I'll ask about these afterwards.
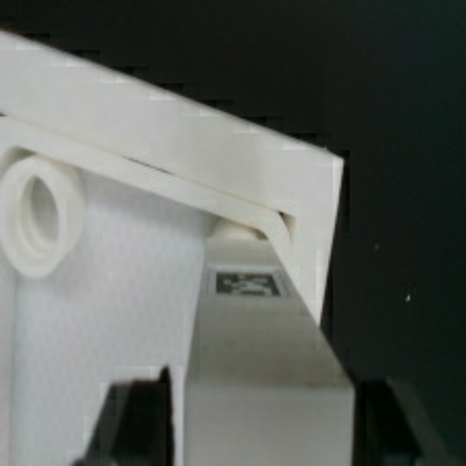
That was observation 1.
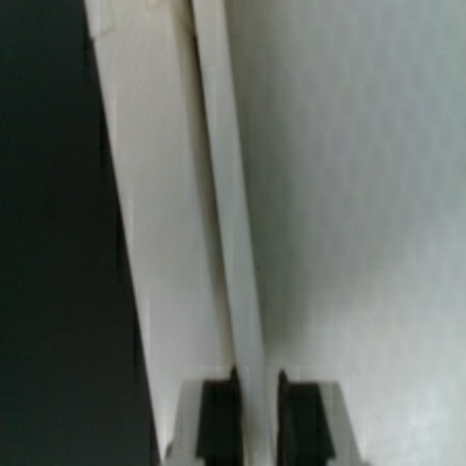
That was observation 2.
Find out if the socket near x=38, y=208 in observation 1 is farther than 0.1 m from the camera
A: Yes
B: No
A
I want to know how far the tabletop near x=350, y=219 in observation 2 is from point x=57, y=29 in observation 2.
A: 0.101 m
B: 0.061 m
A
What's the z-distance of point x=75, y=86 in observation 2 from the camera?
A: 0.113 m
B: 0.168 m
A
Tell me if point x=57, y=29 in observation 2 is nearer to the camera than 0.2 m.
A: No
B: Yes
B
